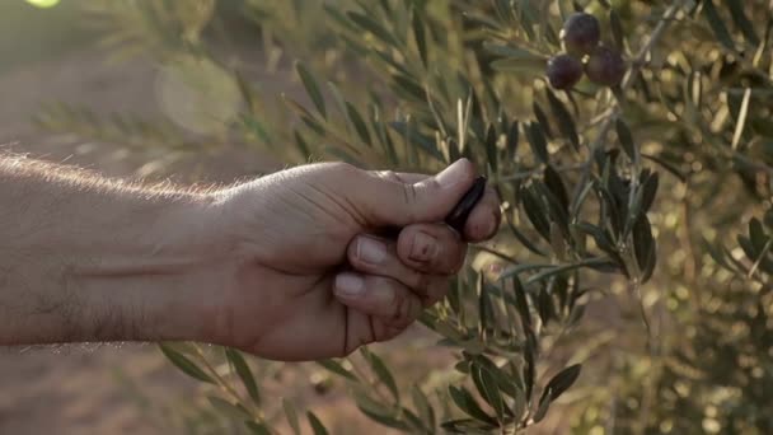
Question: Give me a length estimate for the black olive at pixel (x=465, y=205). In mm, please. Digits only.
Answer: 25

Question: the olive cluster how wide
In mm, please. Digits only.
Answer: 30

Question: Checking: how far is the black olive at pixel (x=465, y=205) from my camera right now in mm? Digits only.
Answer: 658

